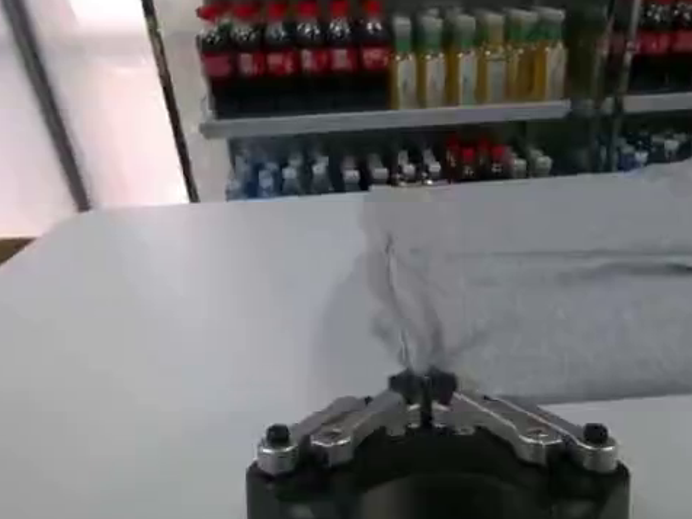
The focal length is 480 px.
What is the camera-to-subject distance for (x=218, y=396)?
0.762ft

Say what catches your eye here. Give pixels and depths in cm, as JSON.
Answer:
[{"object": "cloth", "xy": [624, 298], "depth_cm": 27.0}]

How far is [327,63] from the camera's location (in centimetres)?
111.6

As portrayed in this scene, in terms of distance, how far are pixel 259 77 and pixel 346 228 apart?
0.87 m

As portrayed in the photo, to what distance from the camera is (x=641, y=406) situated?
19.7 cm

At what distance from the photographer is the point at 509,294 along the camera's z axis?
0.935 ft

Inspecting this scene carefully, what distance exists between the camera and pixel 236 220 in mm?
420

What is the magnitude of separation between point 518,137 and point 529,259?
3.850 feet

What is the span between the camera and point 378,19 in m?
1.09

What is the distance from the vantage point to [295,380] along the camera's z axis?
236 millimetres

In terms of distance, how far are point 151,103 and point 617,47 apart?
1506 millimetres

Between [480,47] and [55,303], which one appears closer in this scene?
[55,303]

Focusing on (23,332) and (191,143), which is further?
(191,143)

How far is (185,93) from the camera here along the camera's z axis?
3.600 ft

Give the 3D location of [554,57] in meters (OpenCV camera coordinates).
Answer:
(0.501, -0.485, 1.108)

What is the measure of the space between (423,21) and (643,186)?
853mm

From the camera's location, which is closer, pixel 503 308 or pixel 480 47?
pixel 503 308

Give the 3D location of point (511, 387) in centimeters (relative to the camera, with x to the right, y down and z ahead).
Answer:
(7.4, 5.8, 20.8)
